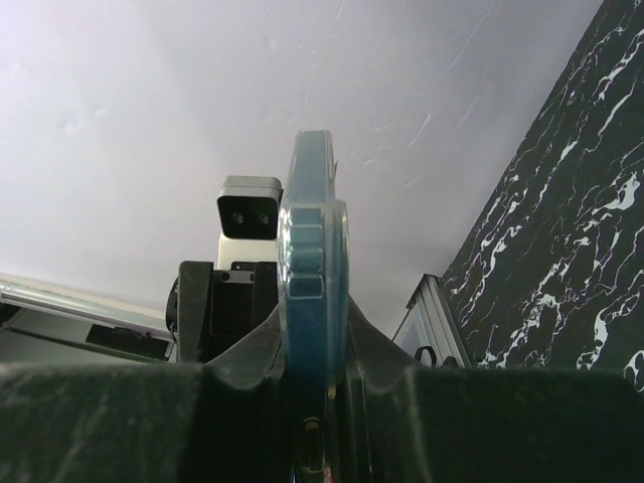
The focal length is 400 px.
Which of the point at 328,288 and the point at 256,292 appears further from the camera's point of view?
the point at 256,292

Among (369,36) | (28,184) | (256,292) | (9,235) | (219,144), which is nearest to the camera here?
(256,292)

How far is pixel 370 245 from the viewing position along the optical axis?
78.0 centimetres

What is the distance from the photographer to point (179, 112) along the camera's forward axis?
0.657m

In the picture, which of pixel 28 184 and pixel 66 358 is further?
pixel 66 358

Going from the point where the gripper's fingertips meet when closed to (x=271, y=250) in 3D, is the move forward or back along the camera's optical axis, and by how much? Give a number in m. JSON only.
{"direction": "forward", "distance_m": 0.141}

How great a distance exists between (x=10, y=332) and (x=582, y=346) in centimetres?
379.8

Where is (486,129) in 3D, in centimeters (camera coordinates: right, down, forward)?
(27.3, -19.4, 65.4)

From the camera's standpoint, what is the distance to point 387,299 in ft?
2.793

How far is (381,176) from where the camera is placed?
705 mm

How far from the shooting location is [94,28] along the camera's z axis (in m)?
0.597

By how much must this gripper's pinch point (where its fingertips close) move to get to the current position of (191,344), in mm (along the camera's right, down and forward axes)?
(-76, 39, 84)

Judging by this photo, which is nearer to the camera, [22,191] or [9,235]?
[22,191]

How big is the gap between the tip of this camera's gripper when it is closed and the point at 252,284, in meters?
0.138

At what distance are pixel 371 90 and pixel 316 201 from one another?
0.605 meters

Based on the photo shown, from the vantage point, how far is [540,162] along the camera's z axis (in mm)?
549

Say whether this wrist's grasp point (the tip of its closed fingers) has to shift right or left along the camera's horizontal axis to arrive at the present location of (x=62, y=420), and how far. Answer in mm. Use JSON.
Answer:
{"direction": "left", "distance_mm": 20}

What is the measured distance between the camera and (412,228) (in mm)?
757

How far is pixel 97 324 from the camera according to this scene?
0.908 m

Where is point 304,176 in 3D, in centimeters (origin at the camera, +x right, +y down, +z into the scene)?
(-0.4, -1.6, 9.4)

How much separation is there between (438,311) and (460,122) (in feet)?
1.098

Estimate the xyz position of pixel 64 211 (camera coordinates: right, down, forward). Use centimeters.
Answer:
(-50.3, -6.6, 76.2)

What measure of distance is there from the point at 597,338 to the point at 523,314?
0.116m

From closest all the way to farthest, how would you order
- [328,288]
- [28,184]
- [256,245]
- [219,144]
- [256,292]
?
[328,288] < [256,292] < [256,245] < [219,144] < [28,184]

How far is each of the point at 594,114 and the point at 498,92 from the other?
0.179 meters

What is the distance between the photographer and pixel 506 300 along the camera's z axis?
1.782ft

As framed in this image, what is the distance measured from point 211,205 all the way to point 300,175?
0.685 meters
